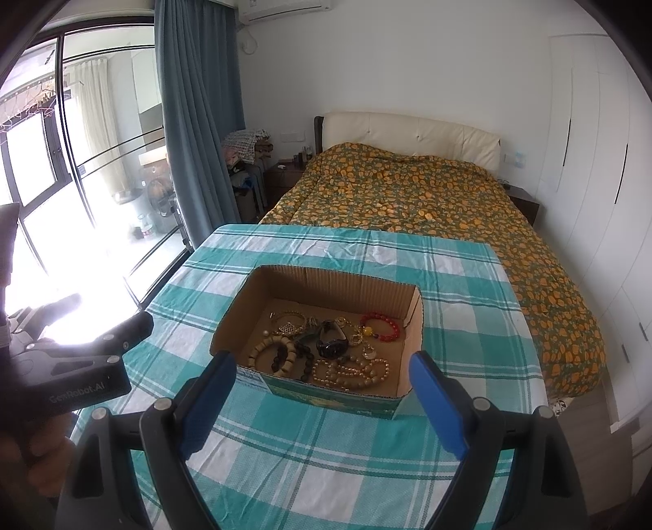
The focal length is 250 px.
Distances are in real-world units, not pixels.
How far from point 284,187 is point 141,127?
186.8 centimetres

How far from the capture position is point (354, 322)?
1.498 ft

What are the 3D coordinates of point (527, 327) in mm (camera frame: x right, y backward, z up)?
(439, -394, -96)

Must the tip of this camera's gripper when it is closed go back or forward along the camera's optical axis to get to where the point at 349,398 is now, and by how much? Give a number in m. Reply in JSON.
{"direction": "forward", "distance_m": 0.157}

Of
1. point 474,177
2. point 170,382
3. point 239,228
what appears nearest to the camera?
point 170,382

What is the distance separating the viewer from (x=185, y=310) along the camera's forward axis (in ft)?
1.653

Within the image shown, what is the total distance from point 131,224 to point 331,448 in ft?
10.600

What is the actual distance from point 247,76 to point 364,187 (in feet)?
5.777

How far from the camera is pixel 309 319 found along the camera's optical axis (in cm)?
46.5

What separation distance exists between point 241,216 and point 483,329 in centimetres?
218.7

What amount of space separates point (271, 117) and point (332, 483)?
107.09 inches

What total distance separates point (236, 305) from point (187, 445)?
355 millimetres

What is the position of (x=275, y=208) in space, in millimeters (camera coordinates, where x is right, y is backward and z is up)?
(-285, -1504, 456)

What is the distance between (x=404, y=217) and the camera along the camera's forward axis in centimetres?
134.4

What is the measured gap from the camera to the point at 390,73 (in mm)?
1556

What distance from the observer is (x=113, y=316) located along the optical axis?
1.422 meters

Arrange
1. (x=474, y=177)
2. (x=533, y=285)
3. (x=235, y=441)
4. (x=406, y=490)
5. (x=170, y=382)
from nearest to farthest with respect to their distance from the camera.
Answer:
(x=406, y=490) < (x=235, y=441) < (x=170, y=382) < (x=533, y=285) < (x=474, y=177)

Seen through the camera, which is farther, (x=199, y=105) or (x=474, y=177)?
(x=474, y=177)

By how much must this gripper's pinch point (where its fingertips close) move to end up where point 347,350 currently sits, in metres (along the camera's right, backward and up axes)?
(0.043, -0.279, -0.078)

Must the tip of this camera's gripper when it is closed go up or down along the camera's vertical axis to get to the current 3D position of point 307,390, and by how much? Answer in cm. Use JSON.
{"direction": "down", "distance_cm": 10.3}

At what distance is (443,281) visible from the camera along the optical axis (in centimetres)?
52.5

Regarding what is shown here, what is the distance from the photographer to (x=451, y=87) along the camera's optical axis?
4.835 feet

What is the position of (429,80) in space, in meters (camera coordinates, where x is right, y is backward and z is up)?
(0.948, -1.500, 1.759)

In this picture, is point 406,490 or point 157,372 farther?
point 157,372

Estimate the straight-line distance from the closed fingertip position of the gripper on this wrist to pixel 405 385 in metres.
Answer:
0.256

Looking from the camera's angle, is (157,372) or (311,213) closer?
(157,372)

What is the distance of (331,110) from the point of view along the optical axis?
1939 mm
